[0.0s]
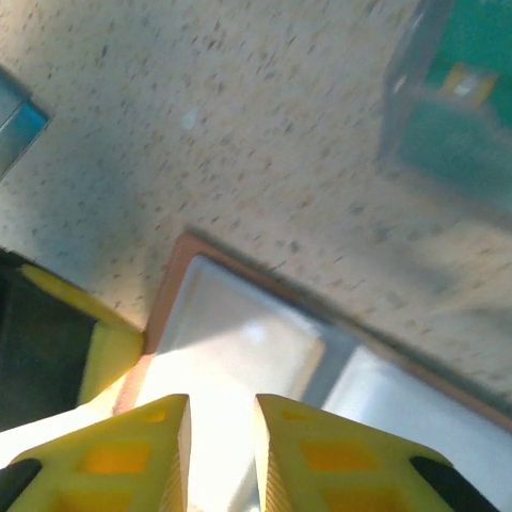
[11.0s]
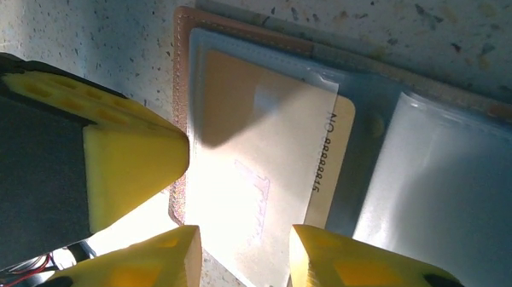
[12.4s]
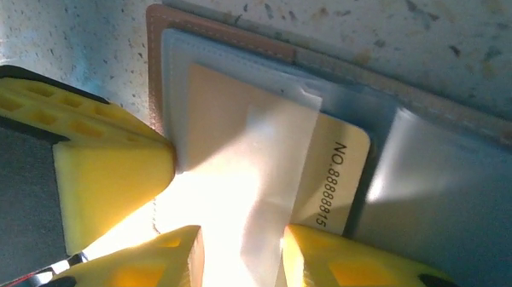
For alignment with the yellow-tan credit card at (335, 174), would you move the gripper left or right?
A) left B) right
B)
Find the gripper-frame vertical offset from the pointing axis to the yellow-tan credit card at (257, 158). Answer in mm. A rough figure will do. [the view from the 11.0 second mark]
up: 13 mm
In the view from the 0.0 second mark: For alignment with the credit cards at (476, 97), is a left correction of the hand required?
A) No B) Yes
A)
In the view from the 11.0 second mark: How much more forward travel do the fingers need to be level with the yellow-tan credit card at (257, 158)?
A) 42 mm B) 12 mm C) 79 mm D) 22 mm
D)
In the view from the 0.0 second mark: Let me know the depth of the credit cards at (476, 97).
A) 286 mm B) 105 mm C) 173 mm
B)
